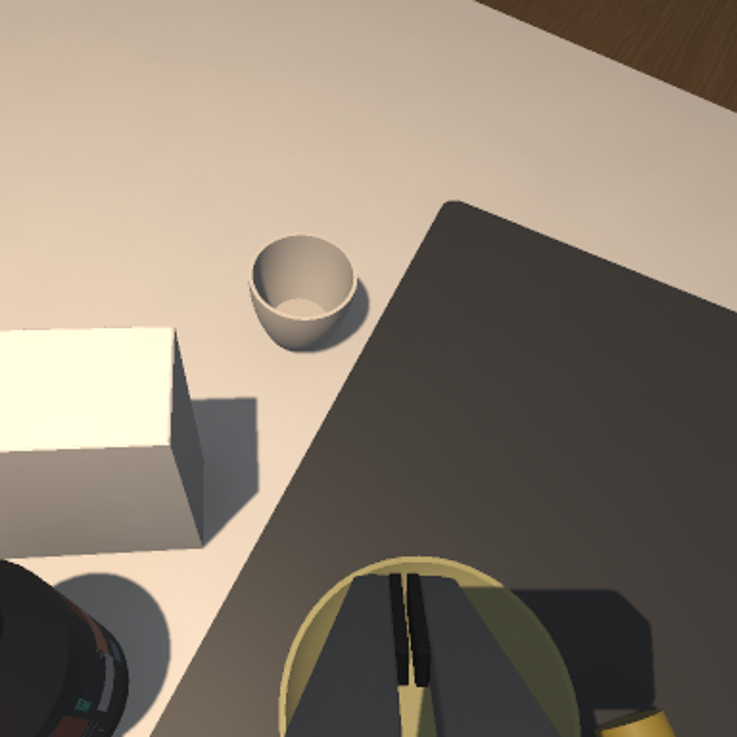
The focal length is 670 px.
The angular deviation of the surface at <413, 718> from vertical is 90 degrees.
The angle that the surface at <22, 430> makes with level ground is 0 degrees.
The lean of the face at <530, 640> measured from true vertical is 27 degrees.
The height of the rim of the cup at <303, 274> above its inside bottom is 5 centimeters.
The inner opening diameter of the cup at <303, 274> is 5 centimeters.
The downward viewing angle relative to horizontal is 59 degrees.
